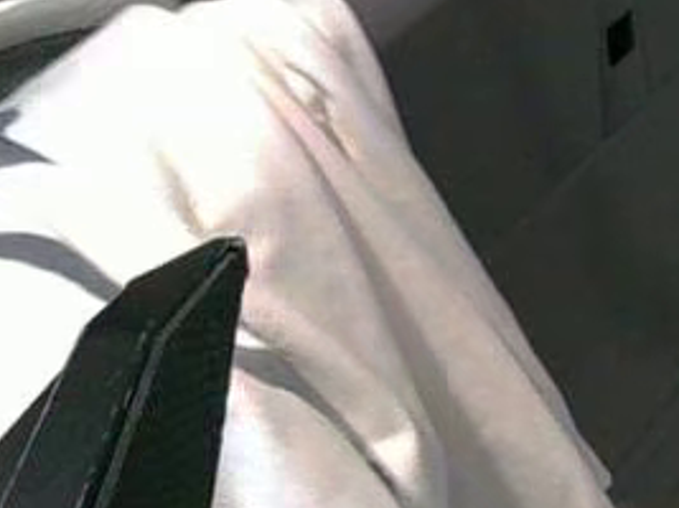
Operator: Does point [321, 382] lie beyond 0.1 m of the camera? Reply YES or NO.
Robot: YES
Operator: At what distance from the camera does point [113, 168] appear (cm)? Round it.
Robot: 21 cm
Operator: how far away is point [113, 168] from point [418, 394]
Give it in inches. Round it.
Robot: 3 in
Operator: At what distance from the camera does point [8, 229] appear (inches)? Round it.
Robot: 8 in
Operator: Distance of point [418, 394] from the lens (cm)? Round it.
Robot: 23 cm
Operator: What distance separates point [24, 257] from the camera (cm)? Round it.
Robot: 20 cm
